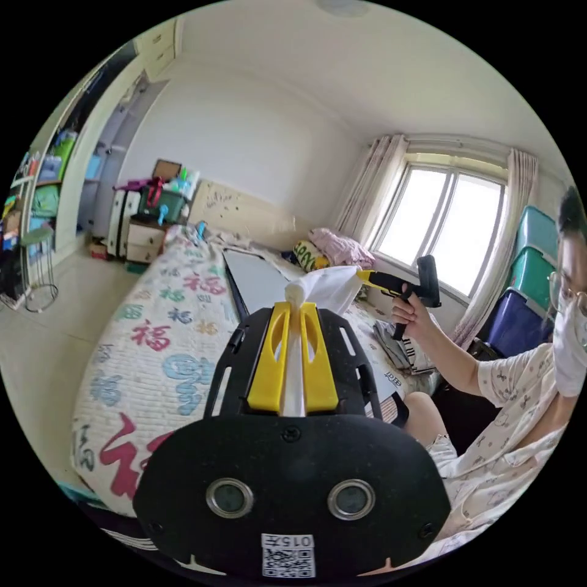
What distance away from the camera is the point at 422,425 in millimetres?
536

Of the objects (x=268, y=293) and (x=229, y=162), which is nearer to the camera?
(x=268, y=293)

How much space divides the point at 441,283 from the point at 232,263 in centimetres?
257.9

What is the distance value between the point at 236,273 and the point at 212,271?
0.213 m

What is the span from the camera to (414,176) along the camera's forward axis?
7.485ft

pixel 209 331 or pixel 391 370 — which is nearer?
pixel 209 331

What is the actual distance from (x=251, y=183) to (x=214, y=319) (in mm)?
2766

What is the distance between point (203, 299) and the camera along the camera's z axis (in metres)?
0.868

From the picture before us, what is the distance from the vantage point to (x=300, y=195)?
2.982 meters

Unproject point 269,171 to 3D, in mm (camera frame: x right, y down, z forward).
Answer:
(-463, -2263, 2533)

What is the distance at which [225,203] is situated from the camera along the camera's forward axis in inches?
96.83

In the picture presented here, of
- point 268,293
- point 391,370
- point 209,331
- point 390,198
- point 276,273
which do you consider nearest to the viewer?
point 209,331

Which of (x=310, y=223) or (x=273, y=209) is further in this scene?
(x=310, y=223)

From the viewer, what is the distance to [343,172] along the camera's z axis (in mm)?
3029

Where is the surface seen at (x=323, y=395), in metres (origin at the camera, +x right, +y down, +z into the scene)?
(0.011, 0.040, 0.064)

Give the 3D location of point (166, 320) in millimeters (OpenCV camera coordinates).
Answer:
(-556, 92, 605)

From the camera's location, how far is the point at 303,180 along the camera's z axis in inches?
111.95

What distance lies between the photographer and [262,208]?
109.62 inches

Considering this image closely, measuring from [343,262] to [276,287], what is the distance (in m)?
1.194

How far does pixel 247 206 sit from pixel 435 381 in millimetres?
3469

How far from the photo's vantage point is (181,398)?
370mm

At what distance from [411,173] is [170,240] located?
4.159 meters

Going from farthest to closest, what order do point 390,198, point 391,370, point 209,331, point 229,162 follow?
point 390,198, point 229,162, point 391,370, point 209,331
